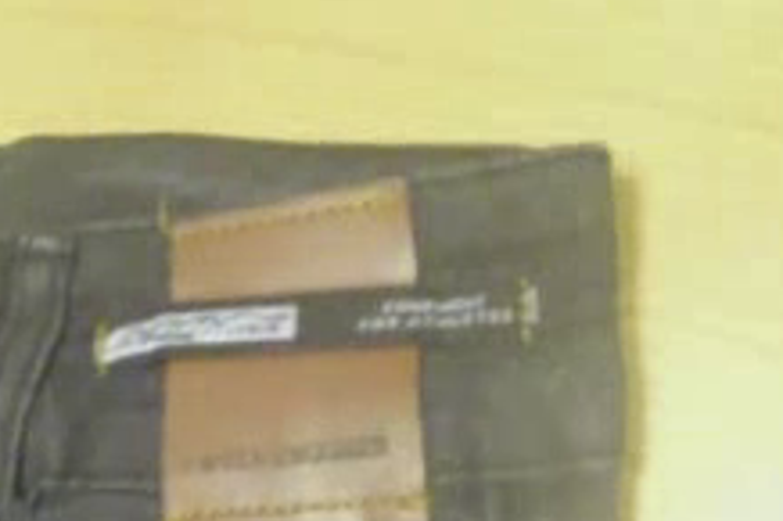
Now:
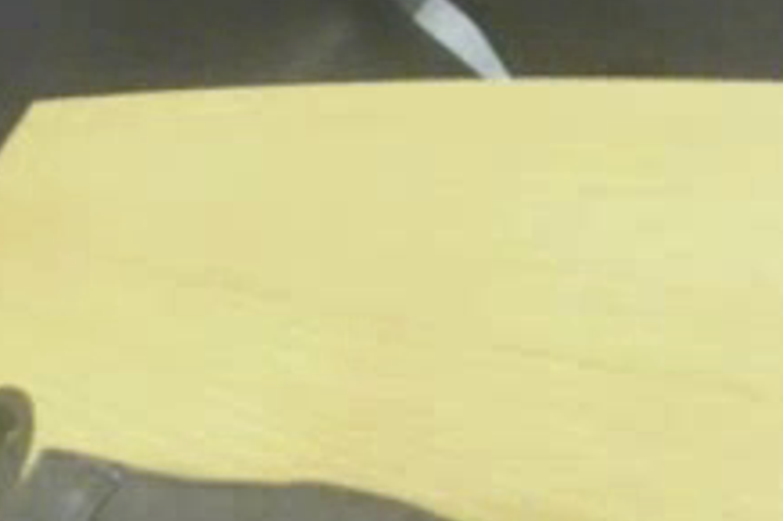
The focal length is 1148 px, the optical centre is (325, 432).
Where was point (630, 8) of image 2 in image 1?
out of view
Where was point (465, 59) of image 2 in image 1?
out of view
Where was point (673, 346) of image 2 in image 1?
out of view
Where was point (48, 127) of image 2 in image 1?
out of view
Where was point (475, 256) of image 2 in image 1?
out of view
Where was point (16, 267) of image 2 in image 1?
out of view
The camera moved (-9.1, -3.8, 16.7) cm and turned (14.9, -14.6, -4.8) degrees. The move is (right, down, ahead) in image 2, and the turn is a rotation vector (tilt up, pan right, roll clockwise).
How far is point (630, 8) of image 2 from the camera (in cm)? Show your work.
Match in image 1: out of view, so can't triangulate
Depth ~ 51.8 cm
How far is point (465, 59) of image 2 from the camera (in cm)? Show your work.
Match in image 1: out of view, so can't triangulate
Depth ~ 67.7 cm
